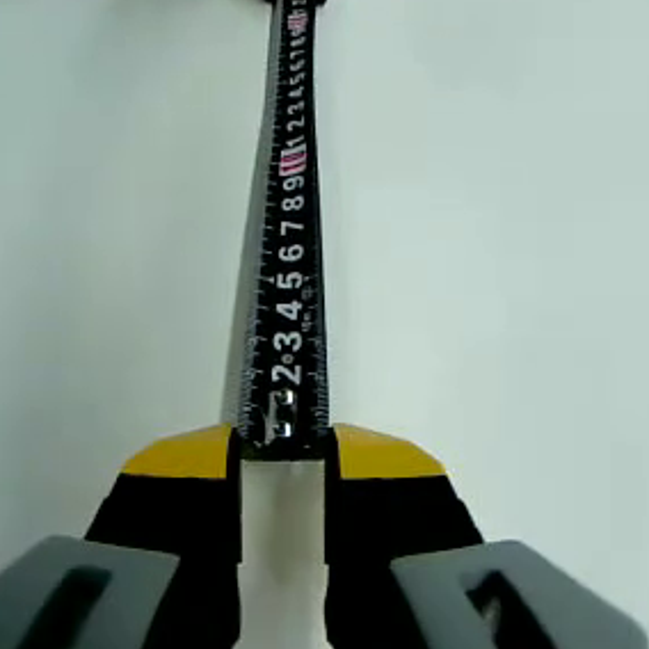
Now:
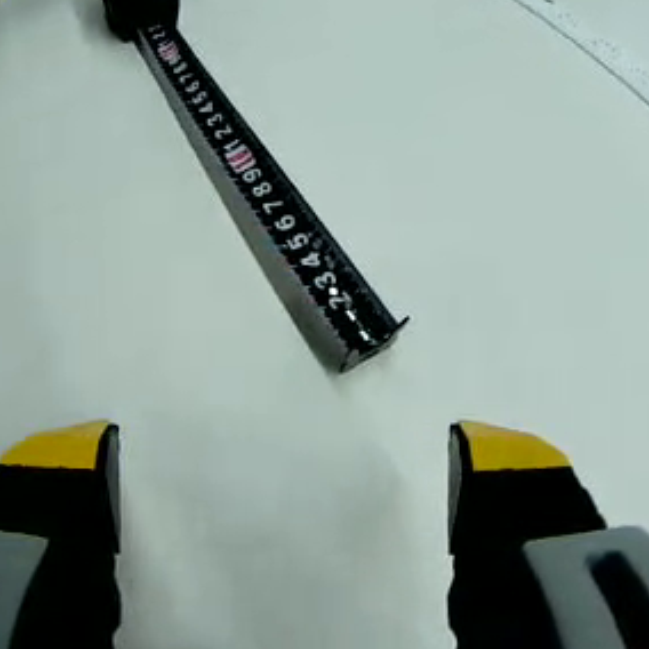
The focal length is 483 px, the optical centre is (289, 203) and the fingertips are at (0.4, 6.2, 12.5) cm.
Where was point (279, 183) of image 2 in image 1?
[312, 203]
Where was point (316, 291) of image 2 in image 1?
[266, 349]
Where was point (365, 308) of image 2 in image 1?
[307, 399]
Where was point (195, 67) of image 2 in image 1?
[309, 44]
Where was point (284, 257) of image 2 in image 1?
[260, 292]
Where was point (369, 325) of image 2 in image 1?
[299, 421]
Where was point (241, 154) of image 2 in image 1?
[296, 154]
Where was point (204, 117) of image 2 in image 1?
[288, 102]
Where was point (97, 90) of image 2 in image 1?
[221, 42]
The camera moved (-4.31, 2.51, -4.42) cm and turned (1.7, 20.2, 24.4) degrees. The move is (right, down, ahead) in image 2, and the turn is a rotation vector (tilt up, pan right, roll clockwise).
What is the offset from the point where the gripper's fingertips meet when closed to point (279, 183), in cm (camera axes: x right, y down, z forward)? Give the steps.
Same point in image 1: (312, 203)
Lens distortion: small
Without the rotation = (312, 203) rotated by (-1.7, -20.2, -24.4) degrees = (143, 245)
Shift in x = 143 − 279 = -136 px
Pixels from centre = 143 − 289 = -146 px
Depth = (focal length × move right − pixels from centre × move ahead) / shift = (483 × (-4.31) − (-146) × (-4.42)) / (-136) = (-2081.73 − 645.32) / (-136) = -2727.05 / (-136) = 20.1 cm
Right of the camera = (x − centre x) × depth / focal length = (279 − 289) × 20.1 / 483 = -0.4 cm
Down from the camera = (y − centre y) × depth / focal length = (183 − 203) × 20.1 / 483 = -0.8 cm
From the fingertips = (right, down, depth) − fingertips = (-0.4, -0.8, 20.1) − (0.4, 6.2, 12.5) = (-0.8, -7.0, 7.6) cm
Would the fingertips close on that exact spot? no
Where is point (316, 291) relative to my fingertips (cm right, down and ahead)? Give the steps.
Same point in image 1: (266, 349)
Lens distortion: small
Without the rotation = (266, 349) rotated by (-1.7, -20.2, -24.4) degrees = (162, 407)
Shift in x = 162 − 316 = -154 px
Pixels from centre = 162 − 289 = -127 px
Depth = (focal length × move right − pixels from centre × move ahead) / shift = (483 × (-4.31) − (-127) × (-4.42)) / (-154) = (-2081.73 − 561.34) / (-154) = -2643.07 / (-154) = 17.2 cm
Right of the camera = (x − centre x) × depth / focal length = (316 − 289) × 17.2 / 483 = 1.0 cm
Down from the camera = (y − centre y) × depth / focal length = (291 − 203) × 17.2 / 483 = 3.1 cm
From the fingertips = (right, down, depth) − fingertips = (1.0, 3.1, 17.2) − (0.4, 6.2, 12.5) = (0.6, -3.1, 4.7) cm
Would the fingertips close on that exact spot? no
